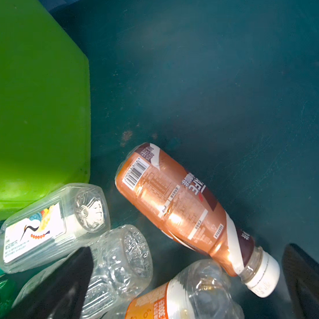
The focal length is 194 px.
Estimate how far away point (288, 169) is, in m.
0.204
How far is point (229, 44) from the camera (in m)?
0.263
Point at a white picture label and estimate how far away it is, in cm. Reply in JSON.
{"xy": [44, 228], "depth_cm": 18.5}
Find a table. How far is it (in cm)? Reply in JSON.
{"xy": [263, 105], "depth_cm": 22.9}
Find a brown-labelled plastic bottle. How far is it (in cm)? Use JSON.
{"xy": [173, 204], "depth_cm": 16.6}
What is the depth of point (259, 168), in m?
0.211
